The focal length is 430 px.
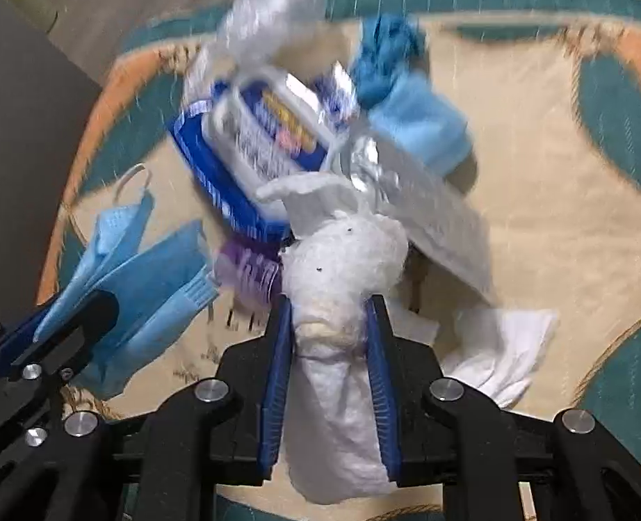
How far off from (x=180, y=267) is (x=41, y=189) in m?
0.40

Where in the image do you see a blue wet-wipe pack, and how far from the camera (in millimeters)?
(258,141), 243 millimeters

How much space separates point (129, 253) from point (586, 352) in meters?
0.22

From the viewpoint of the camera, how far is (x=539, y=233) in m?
0.21

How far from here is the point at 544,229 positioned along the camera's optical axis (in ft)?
0.70

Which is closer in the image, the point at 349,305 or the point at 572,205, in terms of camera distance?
the point at 349,305

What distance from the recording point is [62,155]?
0.46 meters

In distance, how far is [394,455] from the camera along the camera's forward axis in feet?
0.23

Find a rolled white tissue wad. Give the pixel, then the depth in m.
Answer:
[345, 254], 0.118 m

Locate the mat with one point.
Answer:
(577, 205)

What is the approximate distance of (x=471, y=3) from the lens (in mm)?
249

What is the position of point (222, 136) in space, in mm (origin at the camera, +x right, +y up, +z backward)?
(-61, 75, -251)

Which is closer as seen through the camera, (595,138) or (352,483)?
(352,483)

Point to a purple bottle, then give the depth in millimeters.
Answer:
(251,271), 230 millimeters

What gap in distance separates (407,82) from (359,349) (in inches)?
6.14

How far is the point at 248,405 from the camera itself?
0.264 feet

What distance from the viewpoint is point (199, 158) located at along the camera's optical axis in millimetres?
252

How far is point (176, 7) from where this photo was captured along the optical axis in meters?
0.74

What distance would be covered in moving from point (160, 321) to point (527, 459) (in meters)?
0.14

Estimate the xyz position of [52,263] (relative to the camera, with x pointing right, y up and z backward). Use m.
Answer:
(-0.232, -0.010, -0.318)

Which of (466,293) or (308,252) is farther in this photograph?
(466,293)

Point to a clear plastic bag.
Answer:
[272, 9]

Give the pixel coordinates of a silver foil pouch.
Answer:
(424,205)
